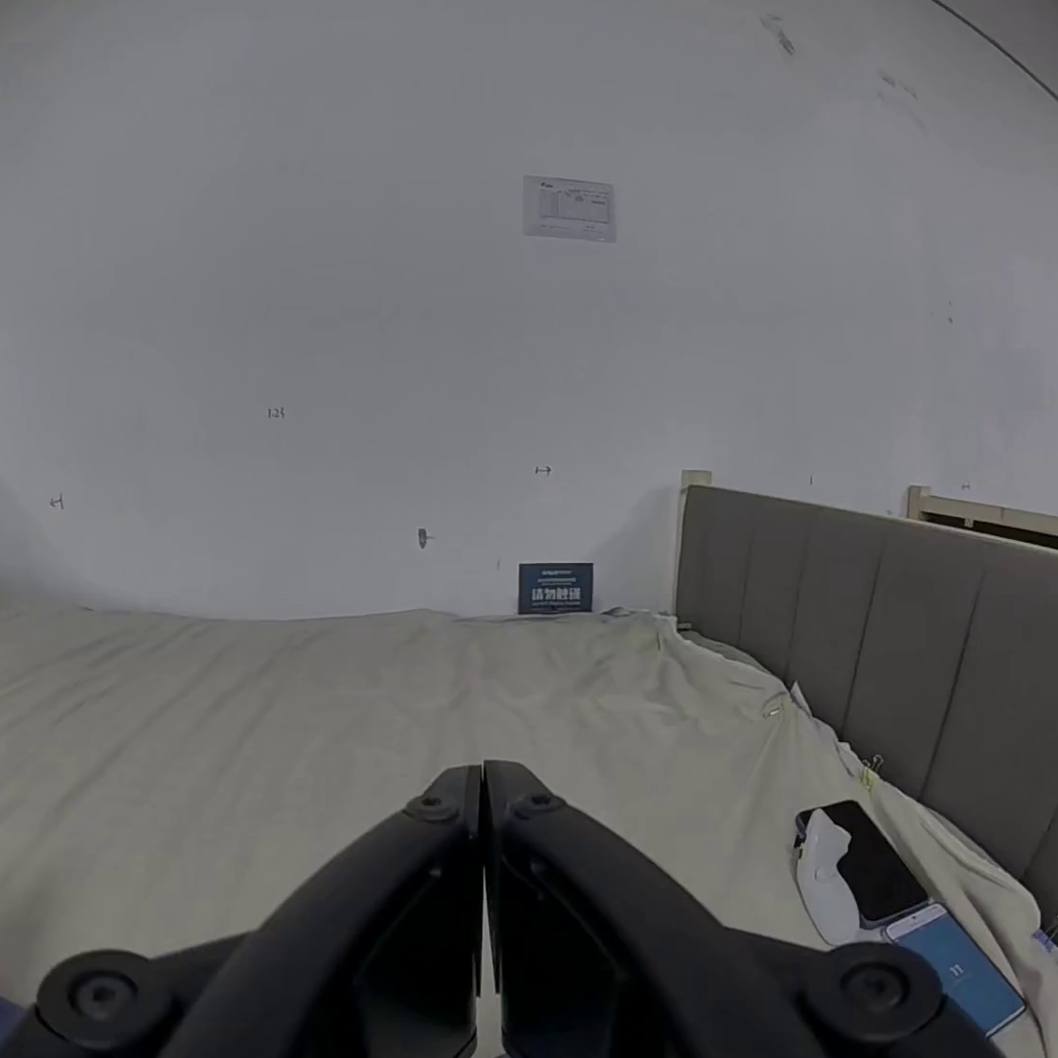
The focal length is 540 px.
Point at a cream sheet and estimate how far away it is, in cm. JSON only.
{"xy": [164, 816], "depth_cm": 45.1}
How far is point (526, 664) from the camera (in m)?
0.907
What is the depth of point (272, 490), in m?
1.176
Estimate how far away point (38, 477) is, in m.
1.103
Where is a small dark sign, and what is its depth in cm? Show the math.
Position in the image: (547, 586)
Edges: (519, 588), (592, 588)
Size in pixels = 592 - 519 = 73 px
Physical size ~ 17.4 cm
Distance = focal length * physical size / size in pixels = 540 * 17.4 / 73 = 128.7 cm
